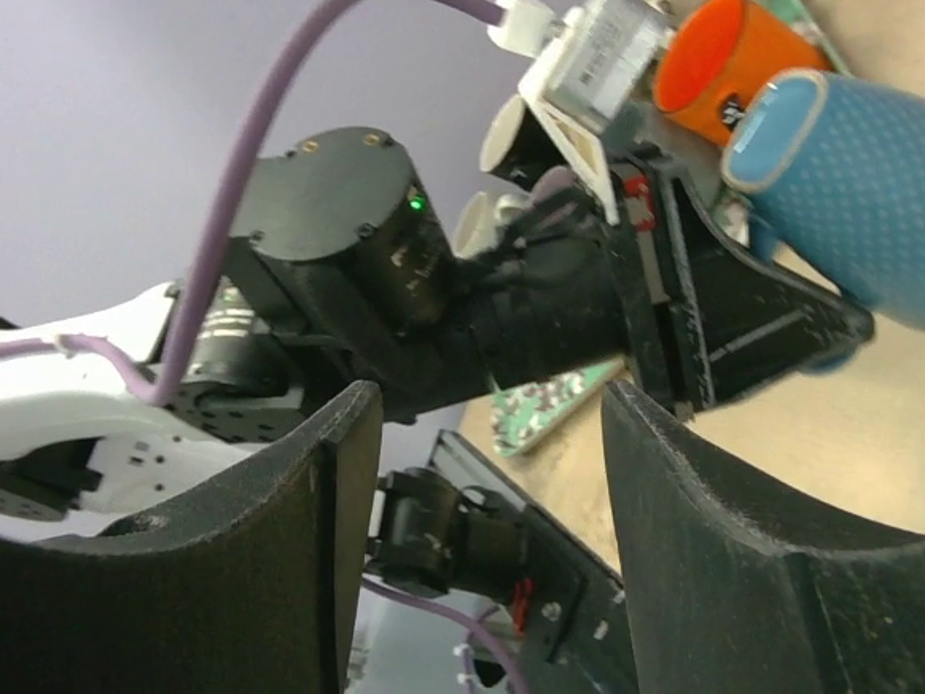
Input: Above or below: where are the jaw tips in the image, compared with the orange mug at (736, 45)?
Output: below
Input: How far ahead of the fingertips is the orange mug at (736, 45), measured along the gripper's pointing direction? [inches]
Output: 12.3
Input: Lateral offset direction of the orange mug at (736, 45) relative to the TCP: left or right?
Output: right
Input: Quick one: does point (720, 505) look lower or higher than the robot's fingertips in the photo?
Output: lower
